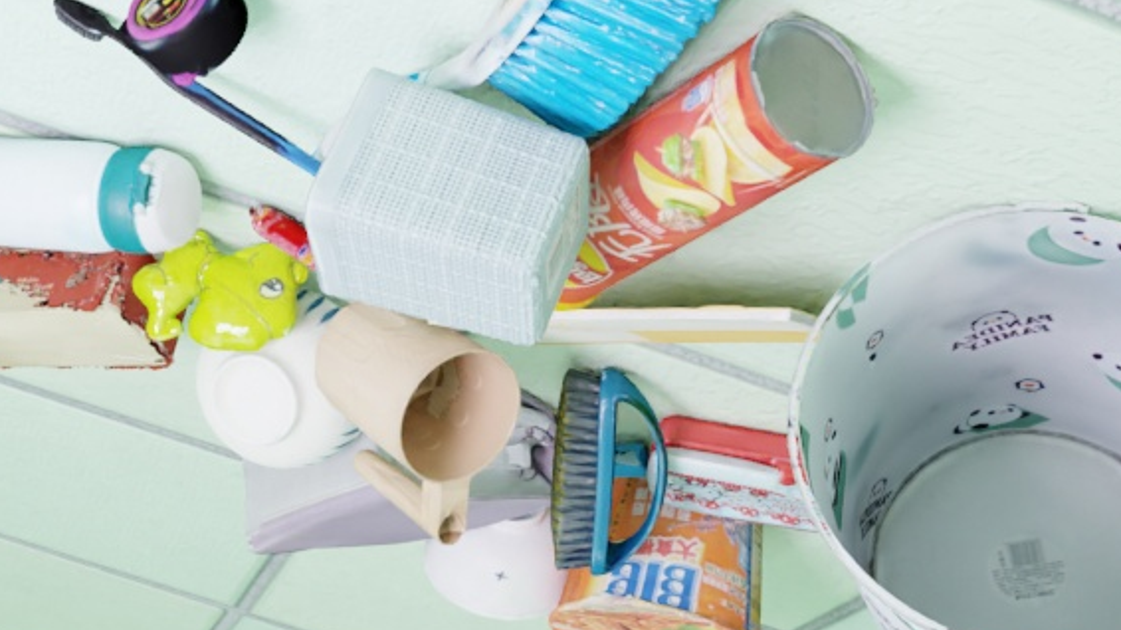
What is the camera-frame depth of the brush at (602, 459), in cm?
116.4
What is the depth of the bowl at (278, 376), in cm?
114.8
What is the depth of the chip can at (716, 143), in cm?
88.6
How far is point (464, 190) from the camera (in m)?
0.812
